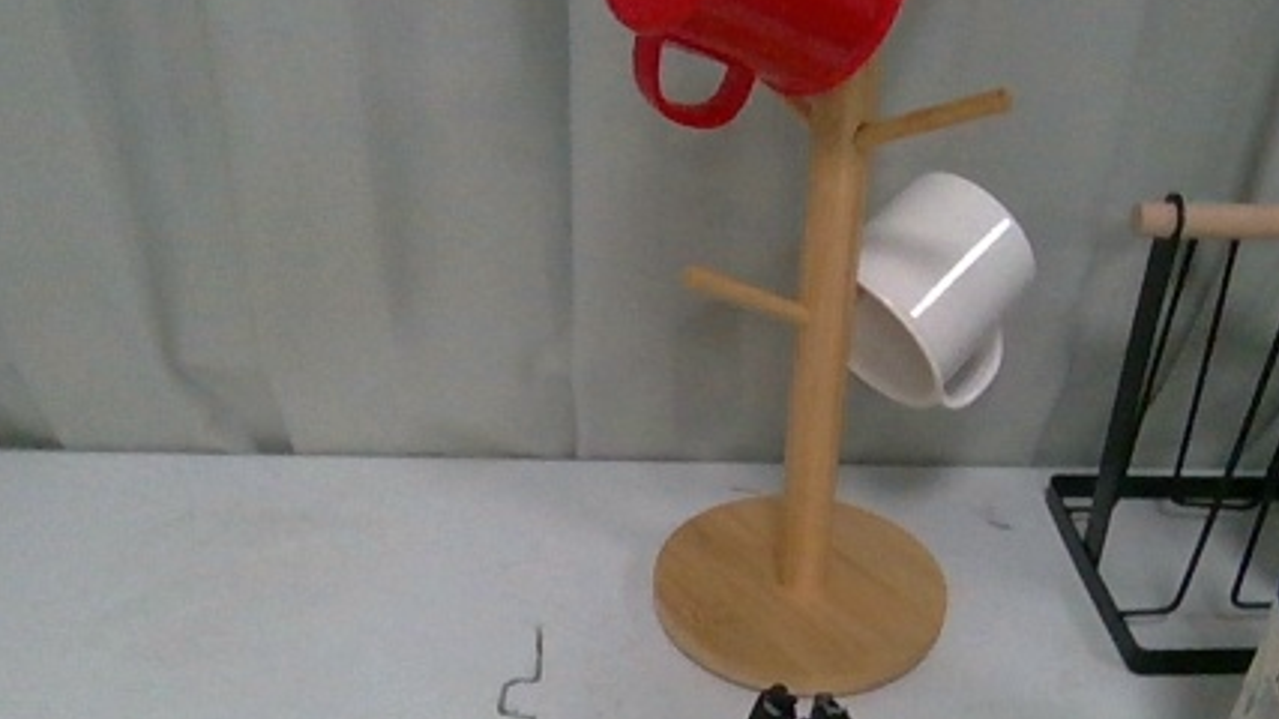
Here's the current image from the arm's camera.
Input: Find the depth of the small white mug near (x=948, y=265). Report lengths in inches. Just the number.
Output: 17.7
Input: Estimate the actual length of the small white mug near (x=948, y=265). Report lengths in inches. Just the number.
Output: 3.6
